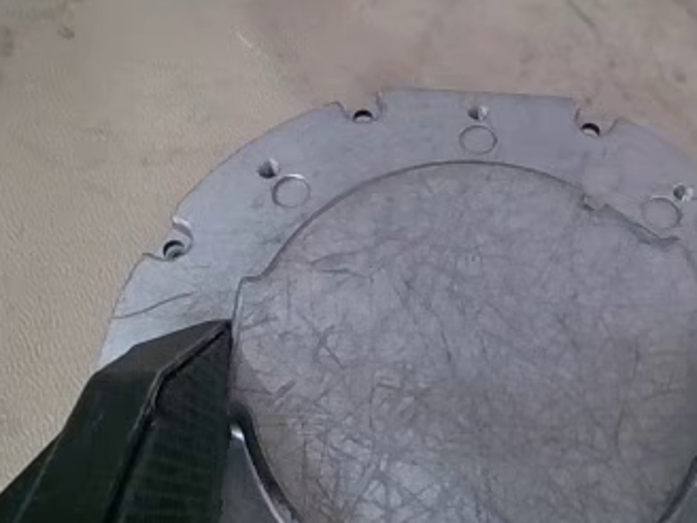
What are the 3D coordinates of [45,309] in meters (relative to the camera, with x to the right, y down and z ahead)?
(-0.060, 0.009, 0.169)

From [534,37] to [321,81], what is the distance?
0.167ft

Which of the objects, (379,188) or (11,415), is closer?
(379,188)

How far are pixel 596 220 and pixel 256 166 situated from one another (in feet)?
0.16

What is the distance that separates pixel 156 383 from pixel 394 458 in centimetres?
3.1

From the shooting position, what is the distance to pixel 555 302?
0.10 meters

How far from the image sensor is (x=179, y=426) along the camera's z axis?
0.271ft

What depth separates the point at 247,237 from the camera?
0.374 ft

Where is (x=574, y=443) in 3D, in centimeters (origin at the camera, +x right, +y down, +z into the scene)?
(2.7, 2.1, 9.7)

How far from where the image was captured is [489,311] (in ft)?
0.34

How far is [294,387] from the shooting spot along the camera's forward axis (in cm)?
10.2

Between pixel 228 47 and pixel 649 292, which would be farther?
pixel 228 47

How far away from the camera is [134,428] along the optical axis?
0.240ft

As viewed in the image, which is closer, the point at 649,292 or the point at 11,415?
the point at 649,292

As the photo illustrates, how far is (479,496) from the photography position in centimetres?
9.5

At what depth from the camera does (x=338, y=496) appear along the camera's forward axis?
3.77 inches

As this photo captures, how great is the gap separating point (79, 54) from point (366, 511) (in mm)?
146

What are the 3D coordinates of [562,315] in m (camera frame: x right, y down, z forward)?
(0.027, 0.007, 0.104)

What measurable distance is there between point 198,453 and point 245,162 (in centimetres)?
4.7

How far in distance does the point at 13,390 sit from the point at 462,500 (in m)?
0.10

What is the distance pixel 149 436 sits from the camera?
7.4cm
